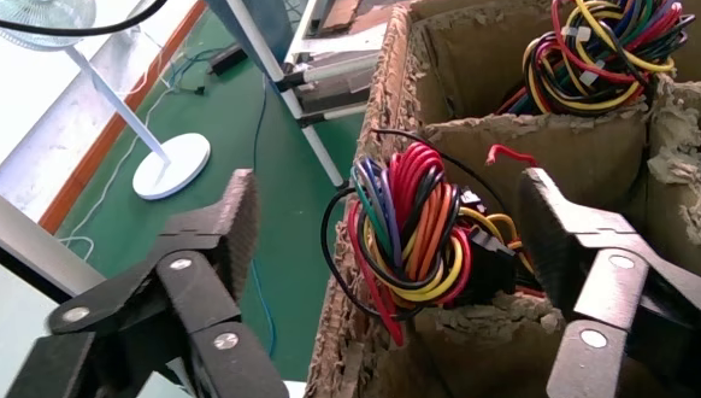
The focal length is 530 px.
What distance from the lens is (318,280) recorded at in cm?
155.3

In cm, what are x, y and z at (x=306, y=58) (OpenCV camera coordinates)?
(-10.7, -34.2, 126.0)

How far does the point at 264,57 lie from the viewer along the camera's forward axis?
3.772 feet

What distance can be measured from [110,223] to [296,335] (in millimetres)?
1132

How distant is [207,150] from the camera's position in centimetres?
217.7

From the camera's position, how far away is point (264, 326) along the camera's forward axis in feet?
4.987

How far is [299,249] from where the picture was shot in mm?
1654

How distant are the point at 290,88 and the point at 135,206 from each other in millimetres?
1249

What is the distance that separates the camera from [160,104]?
2.701 metres

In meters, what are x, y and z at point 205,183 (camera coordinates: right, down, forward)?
(-0.576, -0.062, 2.083)

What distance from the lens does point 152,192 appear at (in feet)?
6.956

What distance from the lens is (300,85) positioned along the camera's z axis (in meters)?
1.243

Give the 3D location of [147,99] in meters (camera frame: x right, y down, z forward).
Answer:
(-1.105, -0.542, 2.824)

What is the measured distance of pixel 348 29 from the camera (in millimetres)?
1418
